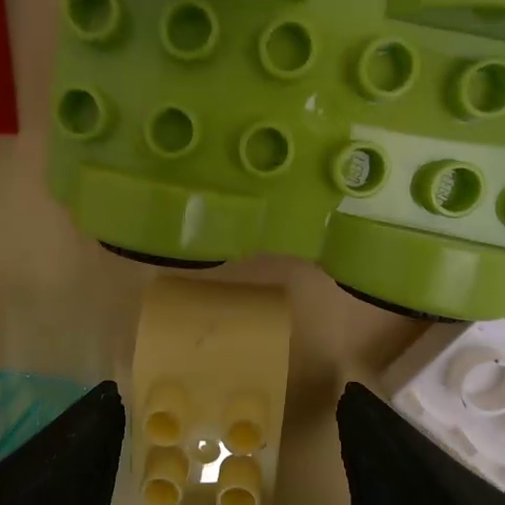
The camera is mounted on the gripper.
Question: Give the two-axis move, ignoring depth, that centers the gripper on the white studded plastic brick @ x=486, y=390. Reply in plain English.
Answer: To center the white studded plastic brick @ x=486, y=390 on the tool axis, the gripper moves 57 millimetres right and 6 millimetres up.

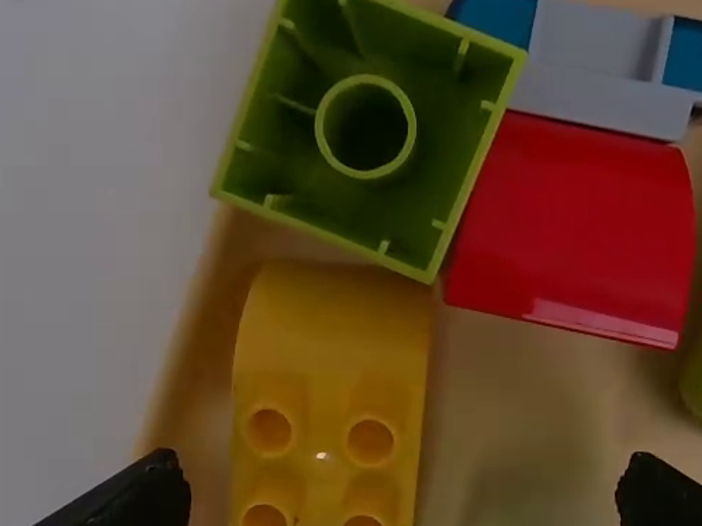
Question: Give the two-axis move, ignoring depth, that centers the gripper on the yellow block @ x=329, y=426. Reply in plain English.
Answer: To center the yellow block @ x=329, y=426 on the tool axis, the gripper moves 12 millimetres left and 11 millimetres up.

